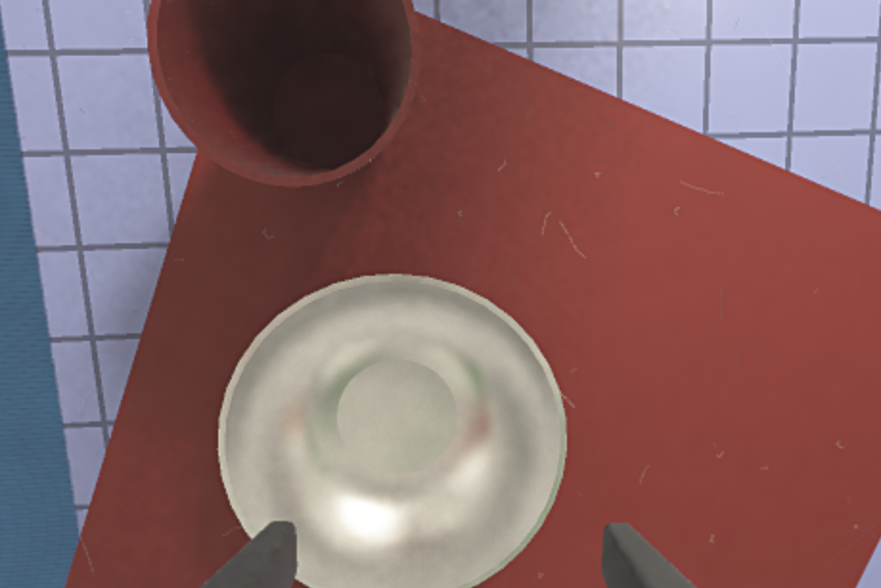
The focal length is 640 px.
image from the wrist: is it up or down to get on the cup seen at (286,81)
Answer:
up
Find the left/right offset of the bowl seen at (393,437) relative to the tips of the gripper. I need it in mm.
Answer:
left: 30 mm
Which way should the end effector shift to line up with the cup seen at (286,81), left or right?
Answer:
left
